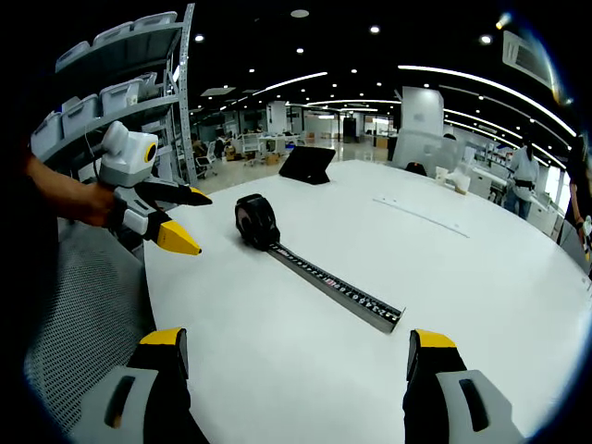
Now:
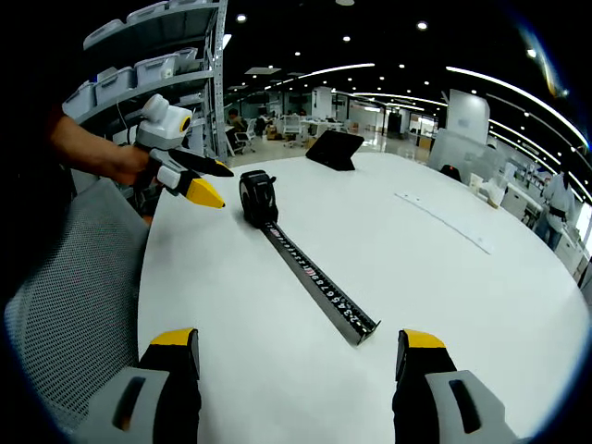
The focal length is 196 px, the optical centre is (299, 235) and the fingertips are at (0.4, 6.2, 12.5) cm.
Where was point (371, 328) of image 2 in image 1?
[398, 316]
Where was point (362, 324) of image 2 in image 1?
[390, 314]
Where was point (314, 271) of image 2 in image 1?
[333, 281]
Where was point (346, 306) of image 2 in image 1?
[372, 304]
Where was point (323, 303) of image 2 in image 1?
[352, 307]
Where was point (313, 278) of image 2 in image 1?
[335, 288]
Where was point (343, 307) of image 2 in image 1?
[370, 305]
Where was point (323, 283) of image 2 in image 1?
[345, 289]
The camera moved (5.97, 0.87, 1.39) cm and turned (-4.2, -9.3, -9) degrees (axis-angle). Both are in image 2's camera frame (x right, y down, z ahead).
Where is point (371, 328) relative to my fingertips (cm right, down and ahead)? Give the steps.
In image 1: (398, 316)
Lens distortion: too large to triangulate
Depth ~ 16.2 cm
Right of the camera ~ 6.9 cm
Down from the camera ~ 8.9 cm
From the fingertips = (right, down, depth) - fingertips = (6.9, 8.9, 16.2) - (0.4, 6.2, 12.5) = (6.5, 2.7, 3.7) cm
Between the fingers? no
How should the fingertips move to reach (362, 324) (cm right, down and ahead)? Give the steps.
In image 1: (390, 314)
Lens distortion: too large to triangulate
Depth ~ 16.8 cm
Right of the camera ~ 6.1 cm
Down from the camera ~ 8.5 cm
From the fingertips = (right, down, depth) - fingertips = (6.1, 8.5, 16.8) - (0.4, 6.2, 12.5) = (5.7, 2.3, 4.3) cm
Between the fingers? no
